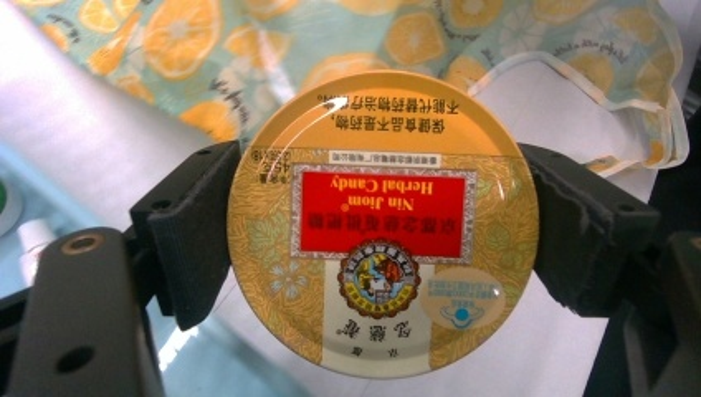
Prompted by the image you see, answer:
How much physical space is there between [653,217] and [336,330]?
6.7cm

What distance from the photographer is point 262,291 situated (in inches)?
3.29

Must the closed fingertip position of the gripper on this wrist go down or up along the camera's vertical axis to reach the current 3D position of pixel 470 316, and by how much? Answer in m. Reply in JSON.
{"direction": "down", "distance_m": 0.032}

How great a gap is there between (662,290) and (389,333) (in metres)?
0.052

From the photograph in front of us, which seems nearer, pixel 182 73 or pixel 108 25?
pixel 182 73

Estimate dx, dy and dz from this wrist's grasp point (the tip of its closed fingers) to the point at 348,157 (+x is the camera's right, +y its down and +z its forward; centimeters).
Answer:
(-0.5, -0.4, -2.8)

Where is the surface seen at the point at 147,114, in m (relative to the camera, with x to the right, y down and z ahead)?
(-0.134, -0.056, 0.236)

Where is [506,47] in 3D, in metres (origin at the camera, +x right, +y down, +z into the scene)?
(0.121, -0.118, 0.277)

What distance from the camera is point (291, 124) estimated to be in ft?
0.258

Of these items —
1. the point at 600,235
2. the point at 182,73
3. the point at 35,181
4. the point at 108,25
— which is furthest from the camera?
the point at 108,25

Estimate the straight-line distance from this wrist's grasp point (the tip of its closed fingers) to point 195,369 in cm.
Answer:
15.1

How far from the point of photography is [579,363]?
213mm

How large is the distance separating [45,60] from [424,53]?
266mm

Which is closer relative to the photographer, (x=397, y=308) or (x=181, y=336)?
(x=397, y=308)

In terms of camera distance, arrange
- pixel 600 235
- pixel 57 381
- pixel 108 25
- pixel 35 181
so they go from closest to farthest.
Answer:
1. pixel 57 381
2. pixel 600 235
3. pixel 35 181
4. pixel 108 25

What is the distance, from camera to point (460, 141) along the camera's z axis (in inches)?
3.08

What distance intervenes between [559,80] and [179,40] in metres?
0.275

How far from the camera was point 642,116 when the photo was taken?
262 millimetres

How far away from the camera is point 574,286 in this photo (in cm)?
7.5

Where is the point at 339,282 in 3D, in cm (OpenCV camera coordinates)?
(-0.2, 1.9, 8.2)

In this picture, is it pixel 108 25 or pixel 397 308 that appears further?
pixel 108 25

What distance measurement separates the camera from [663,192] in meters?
0.259

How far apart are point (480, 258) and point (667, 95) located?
277mm

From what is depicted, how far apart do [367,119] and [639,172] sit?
0.278 m

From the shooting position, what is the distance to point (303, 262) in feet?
0.268

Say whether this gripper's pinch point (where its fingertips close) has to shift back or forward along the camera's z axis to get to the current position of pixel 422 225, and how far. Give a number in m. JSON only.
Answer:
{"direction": "back", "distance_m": 0.027}

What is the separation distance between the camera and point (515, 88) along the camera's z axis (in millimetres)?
277
